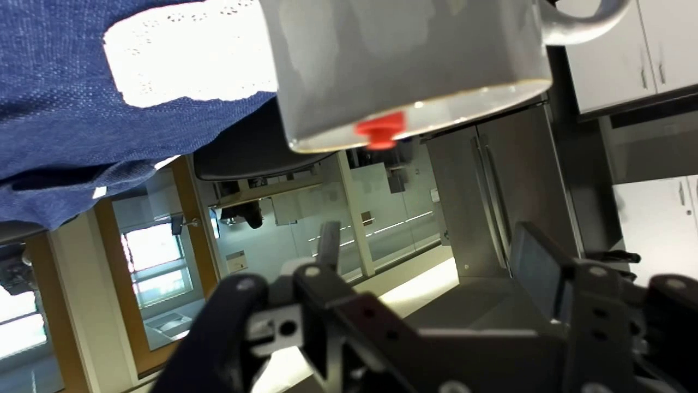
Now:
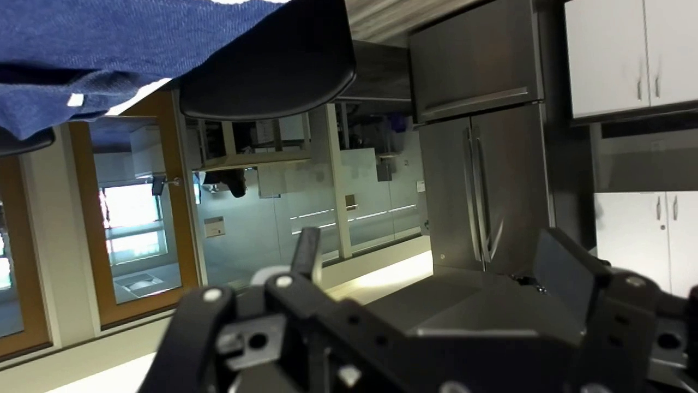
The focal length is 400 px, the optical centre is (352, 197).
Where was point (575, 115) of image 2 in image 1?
[581, 111]
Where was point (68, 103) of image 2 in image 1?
[93, 196]
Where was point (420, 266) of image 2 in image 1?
[445, 274]
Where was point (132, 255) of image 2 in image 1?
[159, 295]
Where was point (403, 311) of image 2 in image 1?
[433, 325]
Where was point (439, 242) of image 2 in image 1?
[461, 251]
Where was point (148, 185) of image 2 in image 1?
[167, 225]
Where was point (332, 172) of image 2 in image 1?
[344, 190]
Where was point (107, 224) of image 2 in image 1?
[131, 267]
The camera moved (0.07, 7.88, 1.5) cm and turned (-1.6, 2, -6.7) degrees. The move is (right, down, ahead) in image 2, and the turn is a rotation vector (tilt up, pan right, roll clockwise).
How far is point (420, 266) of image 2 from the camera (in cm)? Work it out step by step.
Match in image 1: (445, 274)
Lens distortion: small
Without the rotation = (445, 274) rotated by (1.6, -2, 6.7) degrees = (421, 271)
Parallax in y = 271 - 266 = 5 px, too small to triangulate
Depth by eye ≈ 510.4 cm
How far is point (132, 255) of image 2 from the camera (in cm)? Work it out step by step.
Match in image 1: (159, 295)
Lens distortion: small
Without the rotation = (159, 295) rotated by (1.6, -2, 6.7) degrees = (133, 261)
Parallax in y = 261 - 255 = 6 px, too small to triangulate
Depth by eye ≈ 424.5 cm
